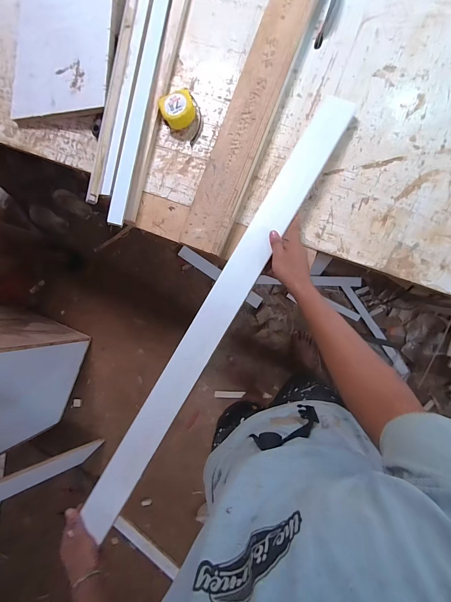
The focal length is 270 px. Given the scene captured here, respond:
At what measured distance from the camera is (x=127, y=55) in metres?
0.642

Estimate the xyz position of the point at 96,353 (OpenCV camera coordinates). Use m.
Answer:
(-0.857, 0.345, 1.800)

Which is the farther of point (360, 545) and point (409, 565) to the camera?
point (360, 545)

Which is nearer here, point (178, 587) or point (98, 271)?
point (178, 587)

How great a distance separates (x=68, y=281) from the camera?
1795mm

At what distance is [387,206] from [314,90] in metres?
0.310

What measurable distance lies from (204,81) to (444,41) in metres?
0.518

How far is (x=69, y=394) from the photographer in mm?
1775

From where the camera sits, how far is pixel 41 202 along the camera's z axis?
178.4 cm

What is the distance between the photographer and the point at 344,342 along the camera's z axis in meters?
0.449

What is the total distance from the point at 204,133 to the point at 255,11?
1.004 feet

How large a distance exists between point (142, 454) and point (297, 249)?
20.74 inches

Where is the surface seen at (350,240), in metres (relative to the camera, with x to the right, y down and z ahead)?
(0.269, -0.129, 0.583)

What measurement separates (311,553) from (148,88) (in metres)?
0.852

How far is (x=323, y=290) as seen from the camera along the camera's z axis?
140.1 centimetres

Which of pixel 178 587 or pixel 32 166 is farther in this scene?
pixel 32 166

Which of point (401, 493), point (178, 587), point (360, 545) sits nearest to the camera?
point (360, 545)

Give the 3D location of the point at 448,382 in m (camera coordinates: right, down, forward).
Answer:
(1.057, 0.387, 1.287)

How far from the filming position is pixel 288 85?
2.027 ft

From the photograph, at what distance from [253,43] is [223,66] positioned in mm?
81

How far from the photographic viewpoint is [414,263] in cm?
55.9

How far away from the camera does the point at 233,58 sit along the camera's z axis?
64.1 centimetres

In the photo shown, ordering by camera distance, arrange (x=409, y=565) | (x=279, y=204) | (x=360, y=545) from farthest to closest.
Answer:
(x=279, y=204) > (x=360, y=545) > (x=409, y=565)
